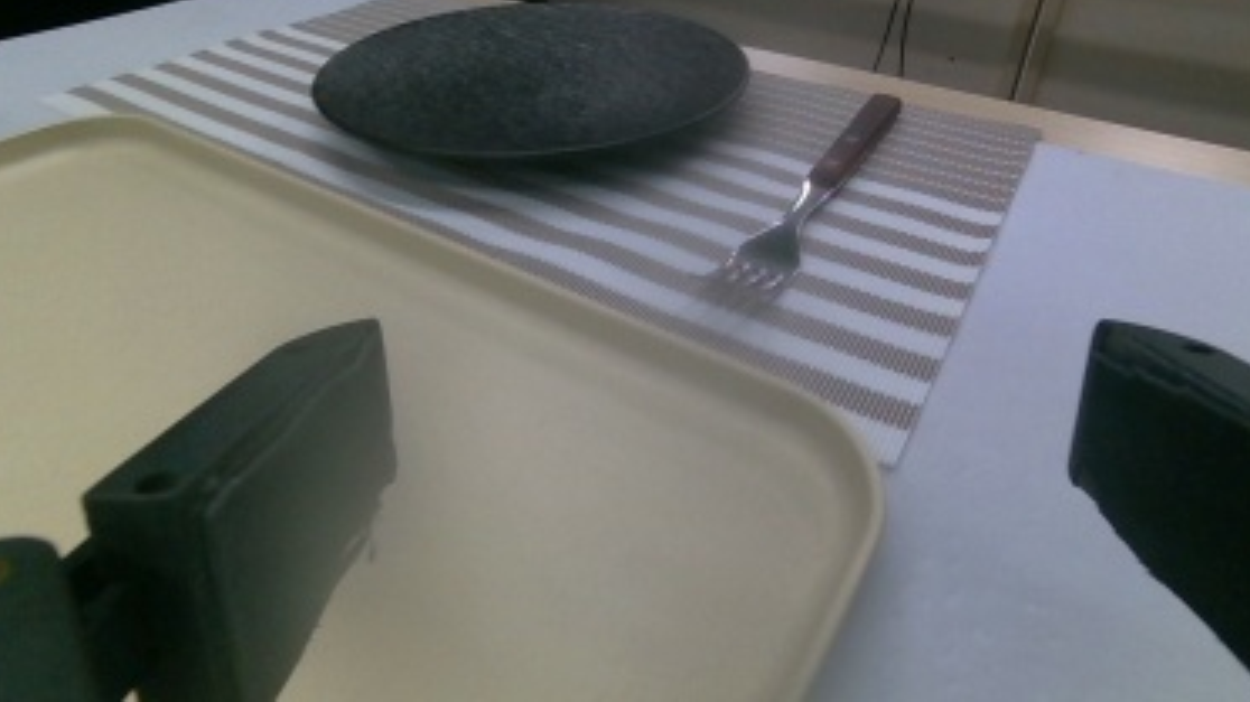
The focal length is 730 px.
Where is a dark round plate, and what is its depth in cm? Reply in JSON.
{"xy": [515, 82], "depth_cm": 37.7}
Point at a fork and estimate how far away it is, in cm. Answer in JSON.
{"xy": [751, 277], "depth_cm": 25.2}
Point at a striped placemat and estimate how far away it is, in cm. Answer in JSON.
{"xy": [619, 226], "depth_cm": 27.7}
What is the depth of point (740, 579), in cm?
15.6
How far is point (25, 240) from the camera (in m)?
0.263
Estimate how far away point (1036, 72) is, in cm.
133.7
